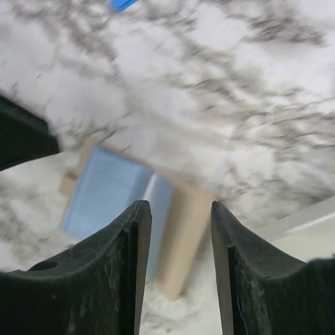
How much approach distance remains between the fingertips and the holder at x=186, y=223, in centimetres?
I'd say 5.7 cm.

